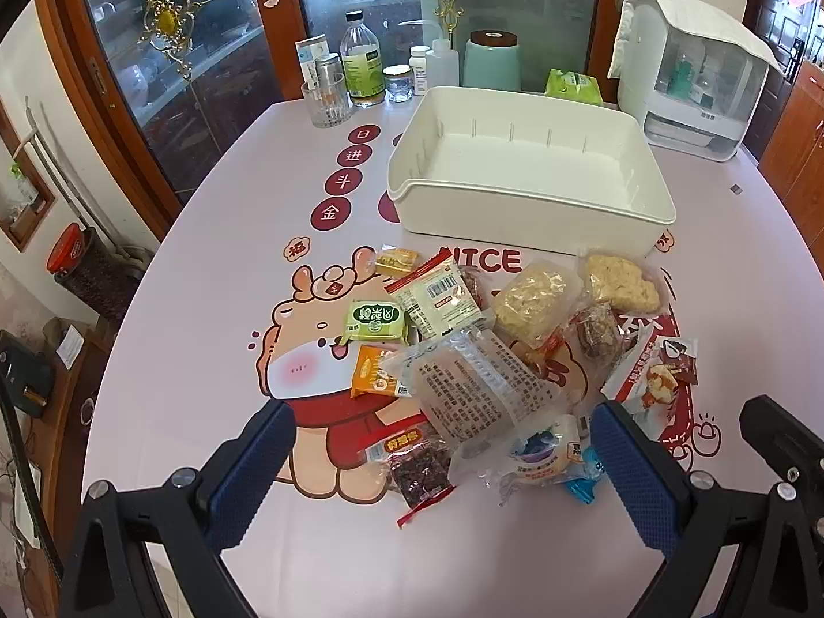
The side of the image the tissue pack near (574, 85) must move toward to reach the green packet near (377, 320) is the left.
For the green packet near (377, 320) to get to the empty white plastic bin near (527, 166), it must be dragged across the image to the right.
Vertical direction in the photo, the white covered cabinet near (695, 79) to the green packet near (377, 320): down.
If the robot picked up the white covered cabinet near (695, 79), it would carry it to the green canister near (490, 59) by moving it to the left in the frame.
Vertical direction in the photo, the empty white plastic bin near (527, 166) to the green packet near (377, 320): down.
